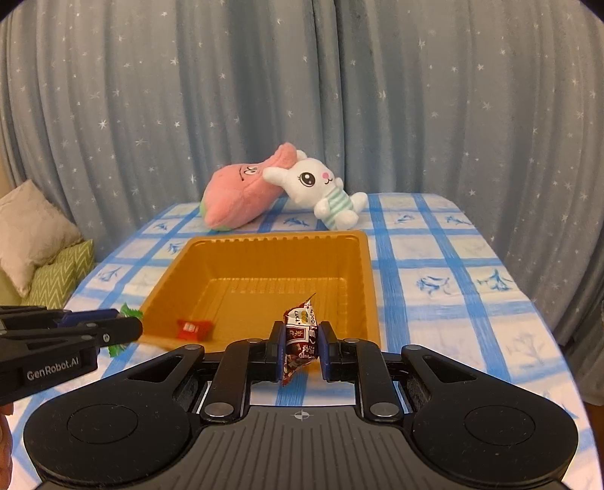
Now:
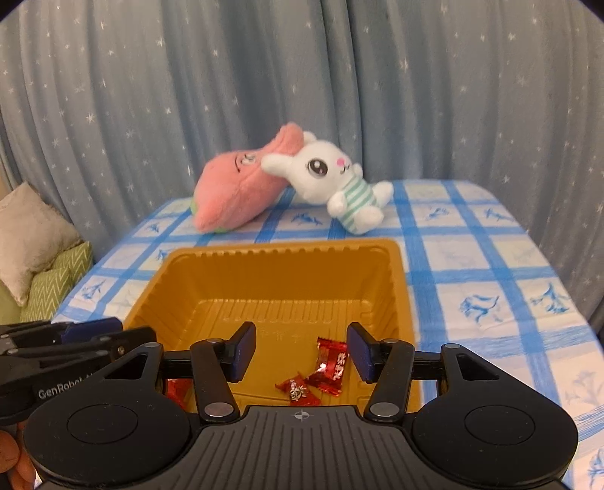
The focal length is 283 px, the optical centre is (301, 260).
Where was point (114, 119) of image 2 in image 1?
[125, 127]
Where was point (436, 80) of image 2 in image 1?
[410, 107]
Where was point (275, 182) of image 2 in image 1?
[272, 190]
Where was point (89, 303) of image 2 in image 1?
[107, 284]
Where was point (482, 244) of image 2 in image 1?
[439, 241]
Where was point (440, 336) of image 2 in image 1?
[399, 302]
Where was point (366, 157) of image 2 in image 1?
[347, 172]
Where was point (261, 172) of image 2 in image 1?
[262, 181]
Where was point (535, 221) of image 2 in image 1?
[500, 229]
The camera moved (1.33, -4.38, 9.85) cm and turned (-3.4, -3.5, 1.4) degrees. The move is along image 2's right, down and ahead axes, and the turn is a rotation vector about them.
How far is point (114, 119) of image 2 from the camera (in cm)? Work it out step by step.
Same point in image 1: (125, 127)
Lens distortion: too large to triangulate
Estimated depth ~ 61.4 cm
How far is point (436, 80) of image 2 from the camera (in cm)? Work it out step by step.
Same point in image 1: (410, 107)
Lens distortion: too large to triangulate
Estimated depth ~ 47.8 cm
